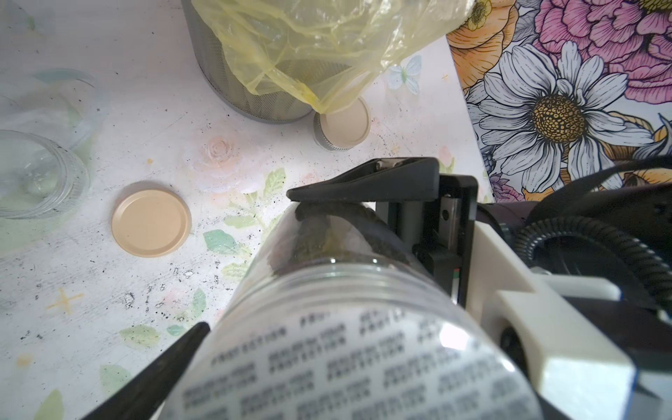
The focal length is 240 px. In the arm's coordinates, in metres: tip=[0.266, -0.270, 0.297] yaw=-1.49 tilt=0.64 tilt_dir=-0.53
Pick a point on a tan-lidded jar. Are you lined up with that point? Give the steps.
Tan-lidded jar: pixel (344, 125)
Spot straight below the gripper: (255, 248)
Gap right in the image ~ 0.118 m
Gap up in the image ~ 0.169 m
Image right, in the arm's axes = (cos(yaw), sin(yaw)) = (cos(-1.49), sin(-1.49)) = (0.081, -0.997)
Image up, in the arm's axes = (-sin(yaw), cos(yaw)) = (0.997, 0.081)
Move = gap right * image right + gap up * image up = 0.118 * (0.081, -0.997) + 0.169 * (0.997, 0.081) = (0.178, -0.104) m
New position = tip + move = (0.266, -0.270) + (0.178, -0.104) = (0.444, -0.374) m
Length of the move = sqrt(0.178**2 + (-0.104)**2) = 0.206 m
Lined up (within 0.02 m)? 0.206 >= 0.02, so no
